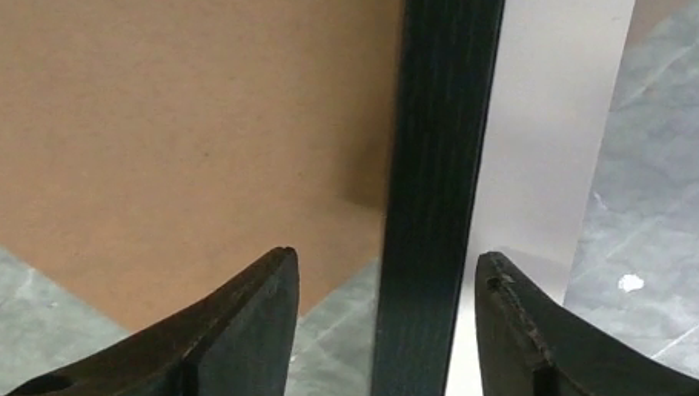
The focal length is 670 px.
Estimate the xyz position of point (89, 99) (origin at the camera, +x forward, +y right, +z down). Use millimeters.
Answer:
(167, -62, -24)

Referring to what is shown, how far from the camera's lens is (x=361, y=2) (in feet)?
0.489

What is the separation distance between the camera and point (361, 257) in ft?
0.604

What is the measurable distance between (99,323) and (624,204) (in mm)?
154

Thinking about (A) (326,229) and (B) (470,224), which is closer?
(B) (470,224)

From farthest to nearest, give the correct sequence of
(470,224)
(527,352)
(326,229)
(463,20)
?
(326,229) > (470,224) > (463,20) > (527,352)

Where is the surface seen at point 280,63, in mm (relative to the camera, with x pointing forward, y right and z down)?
(158, -16, -32)

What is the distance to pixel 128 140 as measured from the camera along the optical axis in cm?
17.2

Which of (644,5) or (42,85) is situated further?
(42,85)

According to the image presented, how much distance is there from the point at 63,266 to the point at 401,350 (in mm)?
97

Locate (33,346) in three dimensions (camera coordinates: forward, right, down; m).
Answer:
(0.210, -0.095, 0.044)

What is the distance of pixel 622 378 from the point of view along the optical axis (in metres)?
0.073

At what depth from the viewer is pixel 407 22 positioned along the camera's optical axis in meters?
0.137

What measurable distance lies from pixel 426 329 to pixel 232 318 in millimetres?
81

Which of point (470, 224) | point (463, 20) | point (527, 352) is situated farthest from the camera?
point (470, 224)

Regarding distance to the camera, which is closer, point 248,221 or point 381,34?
point 381,34

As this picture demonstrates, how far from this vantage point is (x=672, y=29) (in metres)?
0.148

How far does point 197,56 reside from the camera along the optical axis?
15.9 cm

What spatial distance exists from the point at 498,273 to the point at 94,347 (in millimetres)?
140

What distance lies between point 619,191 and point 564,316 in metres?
0.084

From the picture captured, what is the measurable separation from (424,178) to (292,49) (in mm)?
43

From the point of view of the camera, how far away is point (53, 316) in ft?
0.668

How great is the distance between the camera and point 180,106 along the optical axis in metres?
0.166
